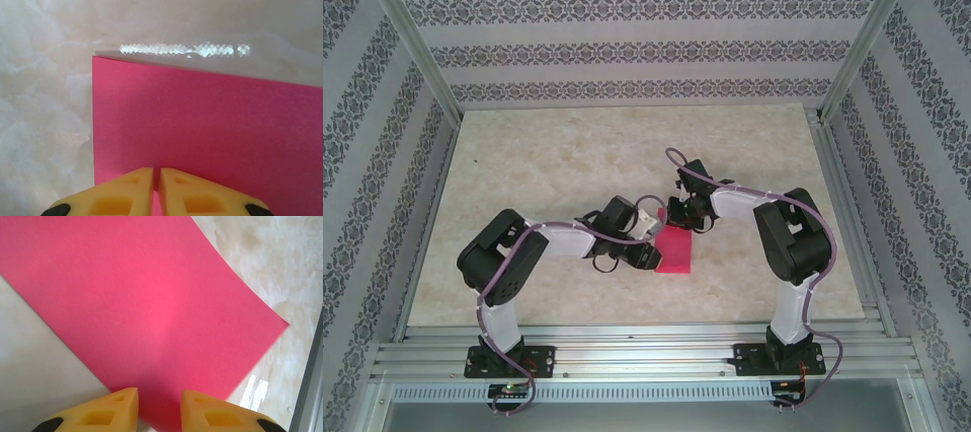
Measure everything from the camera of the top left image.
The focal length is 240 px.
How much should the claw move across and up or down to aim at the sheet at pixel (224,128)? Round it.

Right: 0.02 m; up: 0.03 m

